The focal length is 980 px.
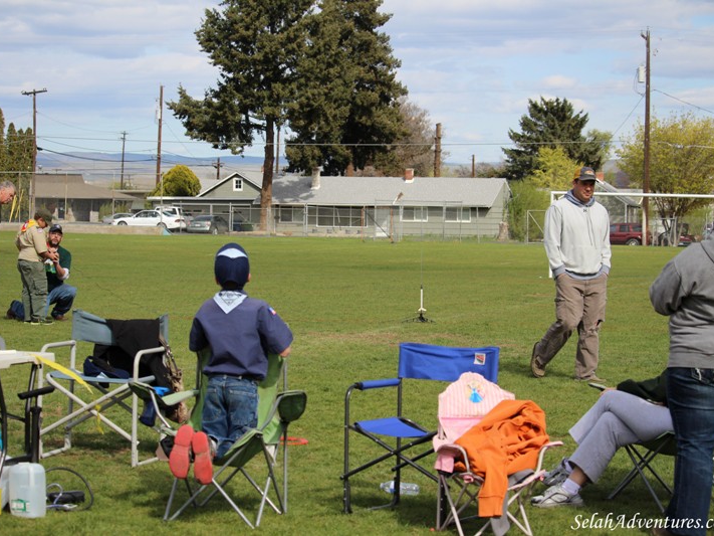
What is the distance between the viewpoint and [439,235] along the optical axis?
5975cm

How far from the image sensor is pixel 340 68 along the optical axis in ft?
222

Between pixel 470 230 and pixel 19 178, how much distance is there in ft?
98.1

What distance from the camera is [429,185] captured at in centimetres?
7429

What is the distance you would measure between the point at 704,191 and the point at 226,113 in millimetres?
33932

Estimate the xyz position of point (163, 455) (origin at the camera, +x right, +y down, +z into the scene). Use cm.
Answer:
(-107, 103, 540)

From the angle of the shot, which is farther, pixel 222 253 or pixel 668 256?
pixel 668 256

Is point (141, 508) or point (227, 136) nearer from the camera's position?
point (141, 508)

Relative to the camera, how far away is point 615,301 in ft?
63.0

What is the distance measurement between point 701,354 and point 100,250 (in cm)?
3188

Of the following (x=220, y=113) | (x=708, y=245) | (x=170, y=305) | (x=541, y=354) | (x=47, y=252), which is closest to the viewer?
(x=708, y=245)

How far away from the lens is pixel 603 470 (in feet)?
17.9

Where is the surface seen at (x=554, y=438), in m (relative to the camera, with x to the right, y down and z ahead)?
(1.48, 1.28, 7.38)

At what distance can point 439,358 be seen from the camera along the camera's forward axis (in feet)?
20.0

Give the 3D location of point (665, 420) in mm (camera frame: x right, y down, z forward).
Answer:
(1677, 831, 5361)

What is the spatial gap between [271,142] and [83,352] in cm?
5487

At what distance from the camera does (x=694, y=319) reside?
4.78 m

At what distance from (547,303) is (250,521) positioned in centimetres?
1395

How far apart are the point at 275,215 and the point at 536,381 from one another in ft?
202

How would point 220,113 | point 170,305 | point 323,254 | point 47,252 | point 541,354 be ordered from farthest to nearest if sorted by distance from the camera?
point 220,113, point 323,254, point 170,305, point 47,252, point 541,354

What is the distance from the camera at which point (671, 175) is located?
229 feet

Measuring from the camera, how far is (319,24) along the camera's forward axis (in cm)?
6640

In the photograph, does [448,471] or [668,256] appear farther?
[668,256]
